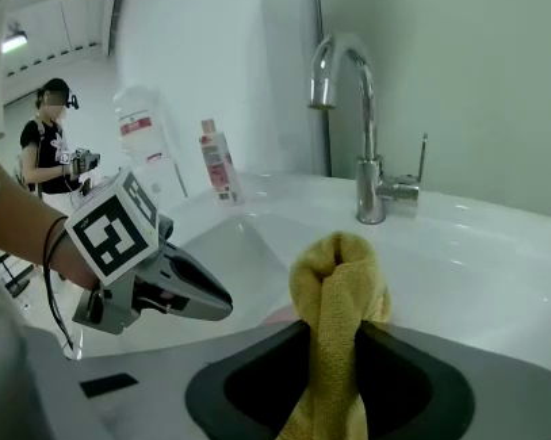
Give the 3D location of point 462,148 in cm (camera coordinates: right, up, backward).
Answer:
(35.8, 15.1, -28.4)

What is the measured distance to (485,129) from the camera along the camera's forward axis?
234 mm

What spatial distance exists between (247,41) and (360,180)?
446 mm

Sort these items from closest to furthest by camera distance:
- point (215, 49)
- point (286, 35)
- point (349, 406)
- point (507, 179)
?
point (349, 406) < point (507, 179) < point (286, 35) < point (215, 49)

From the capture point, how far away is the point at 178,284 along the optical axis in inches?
8.41

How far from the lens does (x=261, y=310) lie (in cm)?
38.2

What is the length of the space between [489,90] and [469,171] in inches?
6.65

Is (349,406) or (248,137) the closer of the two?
(349,406)

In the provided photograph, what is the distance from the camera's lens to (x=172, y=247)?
26.7 centimetres

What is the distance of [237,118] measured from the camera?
575 mm

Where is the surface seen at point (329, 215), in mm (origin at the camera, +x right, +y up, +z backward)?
(96, 8, -360)

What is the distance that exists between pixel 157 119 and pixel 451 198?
1544 mm

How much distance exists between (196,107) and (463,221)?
2.996 ft

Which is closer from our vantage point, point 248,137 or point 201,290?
point 201,290

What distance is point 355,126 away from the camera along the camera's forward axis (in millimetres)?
465

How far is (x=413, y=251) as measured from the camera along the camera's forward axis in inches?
9.11

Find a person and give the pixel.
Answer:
[49, 146]

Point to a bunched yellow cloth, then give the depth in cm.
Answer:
(335, 287), 9.4 cm

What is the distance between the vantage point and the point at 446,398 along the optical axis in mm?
30
